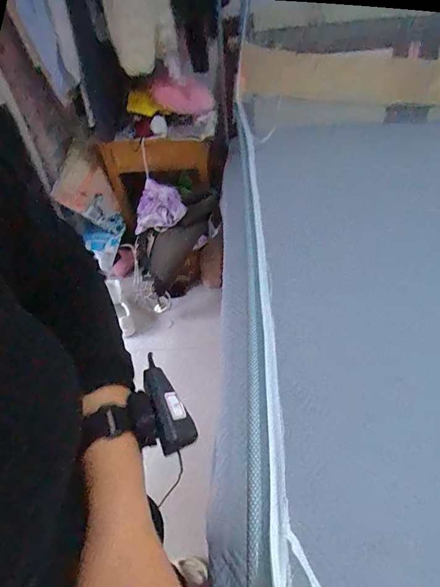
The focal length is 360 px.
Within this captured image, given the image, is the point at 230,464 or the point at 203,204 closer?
the point at 230,464

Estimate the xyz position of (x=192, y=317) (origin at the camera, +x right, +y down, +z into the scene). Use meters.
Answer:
(-0.138, 0.123, 1.808)

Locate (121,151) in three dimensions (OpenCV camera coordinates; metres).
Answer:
(-0.468, -0.676, 1.709)

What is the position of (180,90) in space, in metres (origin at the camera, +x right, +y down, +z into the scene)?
(-0.176, -0.909, 1.611)

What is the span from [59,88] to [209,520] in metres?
1.655

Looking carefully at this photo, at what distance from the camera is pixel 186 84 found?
1590 millimetres

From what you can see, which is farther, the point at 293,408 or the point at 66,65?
the point at 66,65

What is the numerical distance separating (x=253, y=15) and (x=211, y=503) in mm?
1617

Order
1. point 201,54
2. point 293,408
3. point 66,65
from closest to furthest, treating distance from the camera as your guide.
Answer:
point 293,408 → point 66,65 → point 201,54

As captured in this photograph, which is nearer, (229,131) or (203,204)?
(229,131)

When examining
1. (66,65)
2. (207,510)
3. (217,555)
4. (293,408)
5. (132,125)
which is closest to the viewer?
(217,555)

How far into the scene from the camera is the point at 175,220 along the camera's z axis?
67.06 inches

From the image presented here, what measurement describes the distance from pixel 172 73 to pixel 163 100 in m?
0.143

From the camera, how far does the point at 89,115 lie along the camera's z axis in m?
1.584

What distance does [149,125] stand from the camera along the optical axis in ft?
5.418

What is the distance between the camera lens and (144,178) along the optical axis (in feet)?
5.648

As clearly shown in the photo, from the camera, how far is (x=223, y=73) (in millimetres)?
1587

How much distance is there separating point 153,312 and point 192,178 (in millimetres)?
690

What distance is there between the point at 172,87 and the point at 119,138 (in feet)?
1.098

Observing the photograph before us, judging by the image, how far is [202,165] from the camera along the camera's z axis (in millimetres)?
1695

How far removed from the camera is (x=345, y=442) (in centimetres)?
86.7

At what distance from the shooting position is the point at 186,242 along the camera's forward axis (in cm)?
180.3

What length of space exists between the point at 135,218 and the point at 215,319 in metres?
0.651
